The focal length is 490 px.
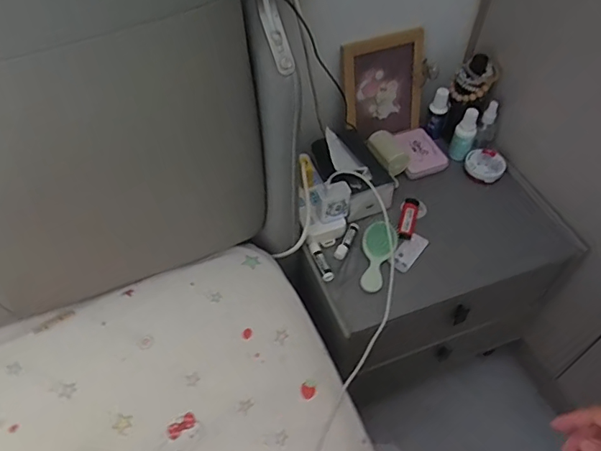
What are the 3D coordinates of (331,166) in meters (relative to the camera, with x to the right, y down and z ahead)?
(0.050, -0.096, 0.808)

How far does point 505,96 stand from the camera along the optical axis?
880mm

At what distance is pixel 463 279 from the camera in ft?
2.770

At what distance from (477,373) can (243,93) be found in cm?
78.5

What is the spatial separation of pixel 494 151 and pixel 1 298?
2.594ft

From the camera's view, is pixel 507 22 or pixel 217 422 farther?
pixel 507 22

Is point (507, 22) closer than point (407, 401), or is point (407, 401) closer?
point (507, 22)

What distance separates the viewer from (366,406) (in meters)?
1.161

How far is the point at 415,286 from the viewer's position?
2.855 ft

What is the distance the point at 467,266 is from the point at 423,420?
1.499ft

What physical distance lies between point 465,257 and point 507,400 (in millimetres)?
370

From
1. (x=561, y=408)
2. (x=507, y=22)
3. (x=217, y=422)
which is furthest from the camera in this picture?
(x=561, y=408)

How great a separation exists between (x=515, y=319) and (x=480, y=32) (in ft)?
1.653

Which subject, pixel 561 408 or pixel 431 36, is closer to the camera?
pixel 431 36

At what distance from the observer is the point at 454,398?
3.478 ft

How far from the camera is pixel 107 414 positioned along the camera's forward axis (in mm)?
592

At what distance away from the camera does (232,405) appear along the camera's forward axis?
596 mm

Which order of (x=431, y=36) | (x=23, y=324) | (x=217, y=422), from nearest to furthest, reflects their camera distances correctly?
(x=217, y=422)
(x=23, y=324)
(x=431, y=36)

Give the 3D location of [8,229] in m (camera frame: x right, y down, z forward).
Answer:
(-0.314, 0.004, 0.531)

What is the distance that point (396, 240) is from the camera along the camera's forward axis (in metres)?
0.777

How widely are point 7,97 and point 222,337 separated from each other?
1.206 ft

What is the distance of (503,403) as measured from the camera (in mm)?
1008

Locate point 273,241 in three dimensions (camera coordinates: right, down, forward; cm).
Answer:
(-4.0, 2.4, 73.9)
